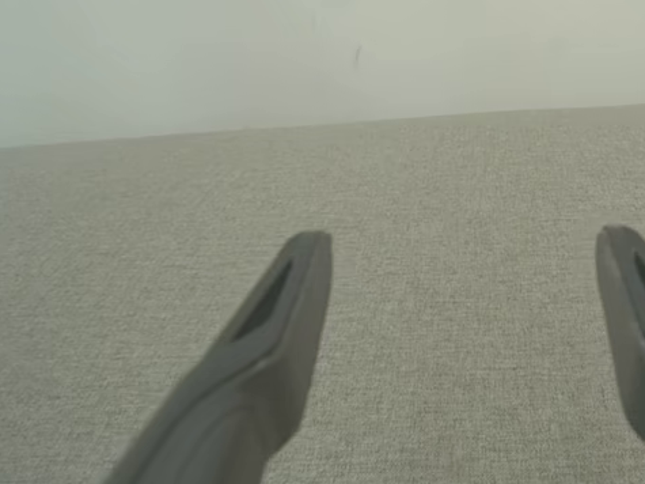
1. Find the real distance, not the image one, between the point at <617, 443> and the point at <625, 182>. (in inches) Leave out the unit.
6.6
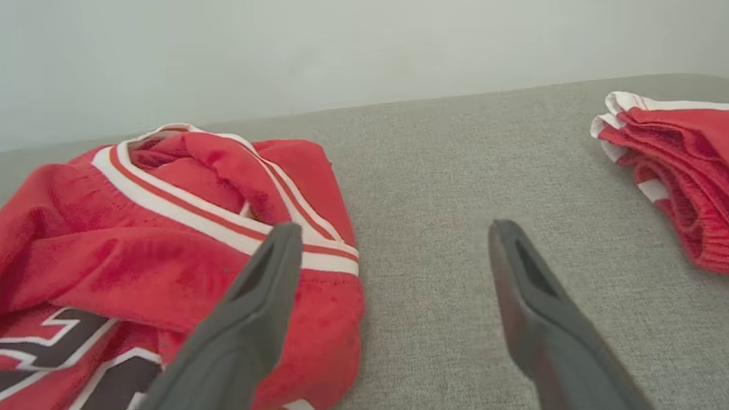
2. Find the real distance, not the image one, between the point at <469, 98> and the point at <87, 133>. (in inches) Leave out the unit.
20.5
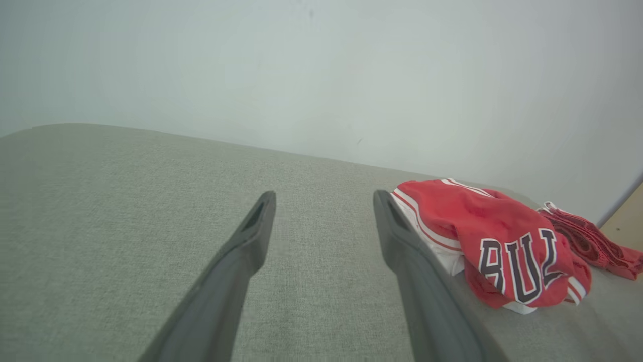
3. Find the real distance, not the image one, between the point at <289, 93> and the point at <360, 78>. (in inches) Leave out the unit.
6.7
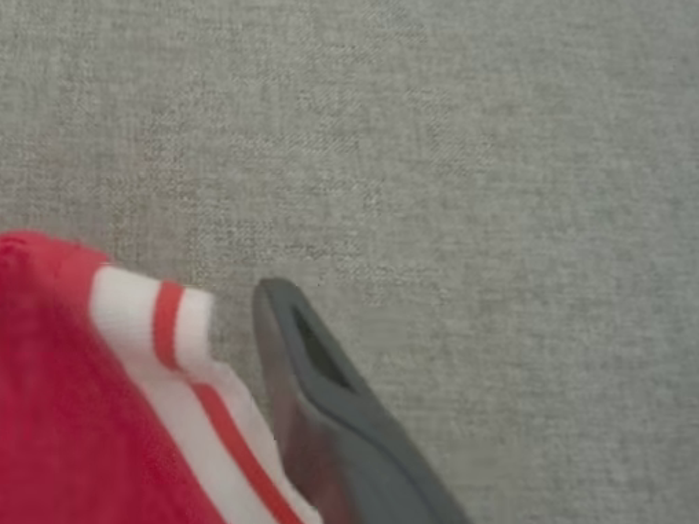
4. Find the real distance, not the image one, between the point at <370, 266> and the point at <102, 442>. (in inches) Leave out the unit.
2.5
